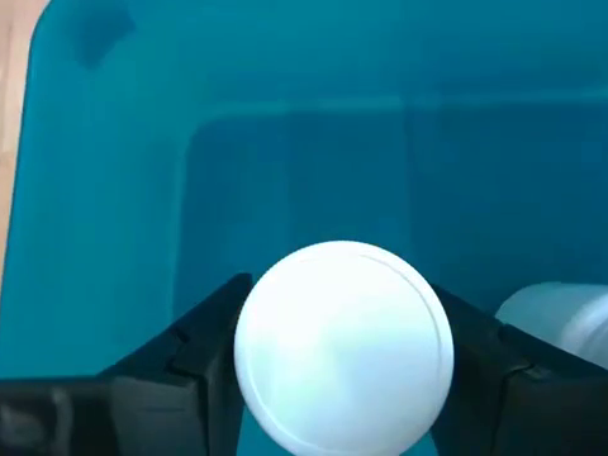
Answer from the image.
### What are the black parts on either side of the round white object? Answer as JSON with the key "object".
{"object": "gripper fingers"}

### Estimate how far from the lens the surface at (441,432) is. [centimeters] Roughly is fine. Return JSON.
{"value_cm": 8}

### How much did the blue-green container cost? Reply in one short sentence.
The photo doesn't show what the container cost.

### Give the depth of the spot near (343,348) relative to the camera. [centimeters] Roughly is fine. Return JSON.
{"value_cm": 6}

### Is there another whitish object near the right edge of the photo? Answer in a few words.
Yes, there is one.

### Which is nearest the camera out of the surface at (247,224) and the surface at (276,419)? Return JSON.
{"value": "surface at (276,419)"}

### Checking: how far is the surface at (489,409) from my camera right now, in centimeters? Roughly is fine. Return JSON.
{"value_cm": 7}

